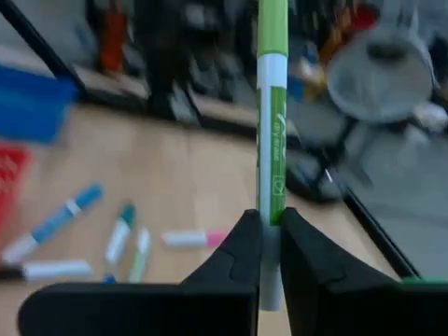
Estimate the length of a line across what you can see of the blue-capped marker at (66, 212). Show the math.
Real span: about 12.8 cm
Edge pixels: (4, 262), (100, 186)
Apparent span = sqrt((100 - 4)^2 + (262 - 186)^2) = 122 px
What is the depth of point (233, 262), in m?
0.07
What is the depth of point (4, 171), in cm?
30.9
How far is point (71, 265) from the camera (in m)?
0.28
